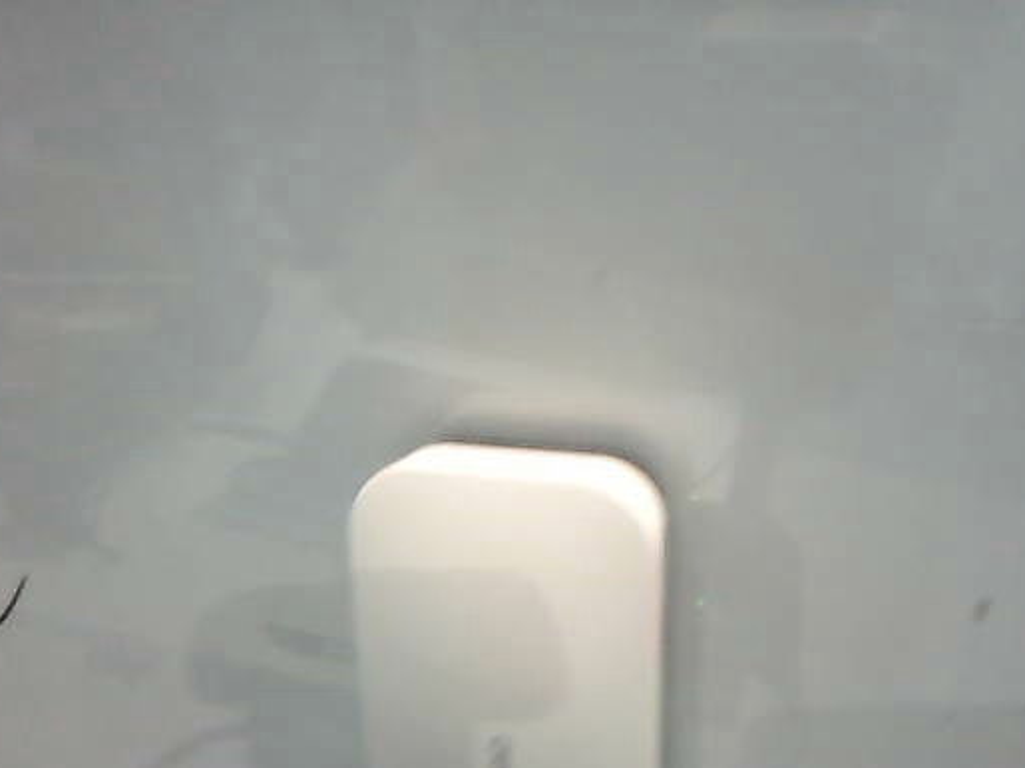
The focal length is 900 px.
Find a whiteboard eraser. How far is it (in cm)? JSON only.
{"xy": [514, 657], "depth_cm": 18.0}
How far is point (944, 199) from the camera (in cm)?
15.2
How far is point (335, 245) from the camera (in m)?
0.18
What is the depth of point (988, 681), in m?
0.18
